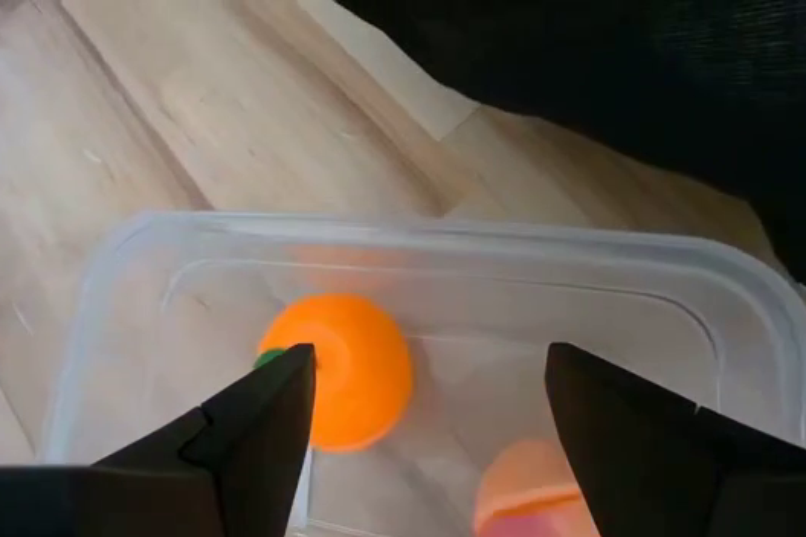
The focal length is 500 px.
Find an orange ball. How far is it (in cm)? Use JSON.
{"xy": [339, 368], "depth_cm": 15.6}
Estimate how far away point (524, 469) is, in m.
0.18
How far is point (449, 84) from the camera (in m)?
0.17
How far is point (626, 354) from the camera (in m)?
0.18
